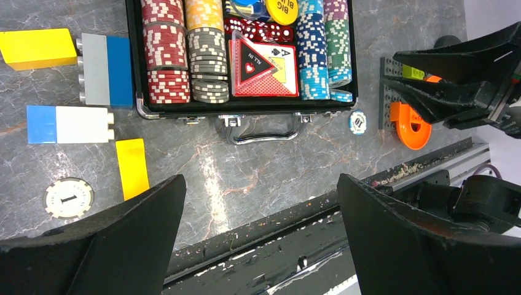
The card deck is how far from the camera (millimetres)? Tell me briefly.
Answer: The estimated depth of the card deck from the camera is 340 millimeters.
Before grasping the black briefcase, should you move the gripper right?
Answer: No.
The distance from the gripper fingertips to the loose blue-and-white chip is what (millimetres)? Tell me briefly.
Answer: The gap from the gripper tips to the loose blue-and-white chip is around 334 millimeters.
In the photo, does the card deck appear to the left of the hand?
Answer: No.
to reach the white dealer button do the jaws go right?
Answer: No.
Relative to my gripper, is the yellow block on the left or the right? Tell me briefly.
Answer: For alignment with the yellow block, the direction of travel is left.
